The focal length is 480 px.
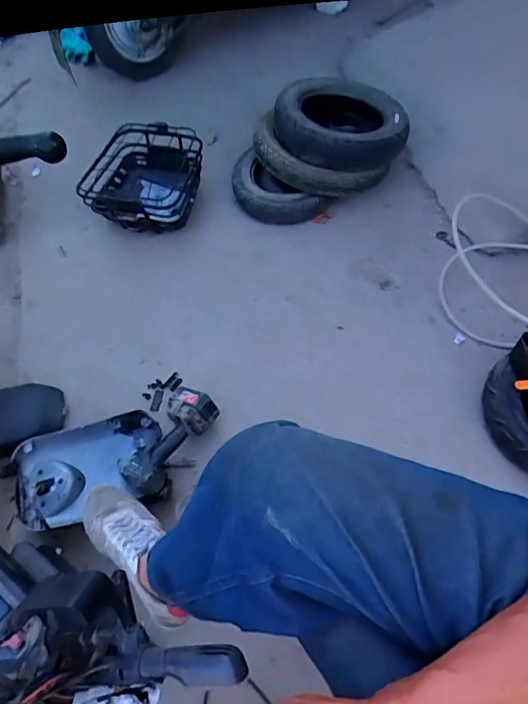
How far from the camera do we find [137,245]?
130.7 cm

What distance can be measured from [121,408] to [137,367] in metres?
0.118

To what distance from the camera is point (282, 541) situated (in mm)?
418

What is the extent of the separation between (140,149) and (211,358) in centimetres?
59.5

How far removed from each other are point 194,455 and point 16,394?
437 mm

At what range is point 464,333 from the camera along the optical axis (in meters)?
1.189

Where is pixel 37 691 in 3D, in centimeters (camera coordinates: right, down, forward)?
(-17.3, 25.8, 36.2)

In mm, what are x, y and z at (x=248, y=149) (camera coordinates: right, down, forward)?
(-43, -545, 1280)

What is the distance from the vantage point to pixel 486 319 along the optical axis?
47.47 inches

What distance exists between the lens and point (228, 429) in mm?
1076

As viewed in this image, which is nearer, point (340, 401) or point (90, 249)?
point (340, 401)

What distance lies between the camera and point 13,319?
120.9cm

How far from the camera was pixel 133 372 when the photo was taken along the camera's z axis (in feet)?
3.825

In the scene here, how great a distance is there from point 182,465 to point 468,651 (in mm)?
750

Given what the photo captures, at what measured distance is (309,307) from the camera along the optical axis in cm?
125.0

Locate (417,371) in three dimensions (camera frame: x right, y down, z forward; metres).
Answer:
(0.377, 0.048, 1.166)

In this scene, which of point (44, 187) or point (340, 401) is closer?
point (340, 401)

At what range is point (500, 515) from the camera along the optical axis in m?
0.405

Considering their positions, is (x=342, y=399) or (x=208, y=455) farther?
(x=342, y=399)

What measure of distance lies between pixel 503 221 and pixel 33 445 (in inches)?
49.38

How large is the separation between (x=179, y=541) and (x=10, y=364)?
2.533ft

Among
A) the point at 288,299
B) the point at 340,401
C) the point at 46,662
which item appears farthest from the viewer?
the point at 288,299

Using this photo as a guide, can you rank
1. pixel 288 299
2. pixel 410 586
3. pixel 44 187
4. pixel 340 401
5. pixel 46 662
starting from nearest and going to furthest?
pixel 410 586
pixel 46 662
pixel 340 401
pixel 288 299
pixel 44 187
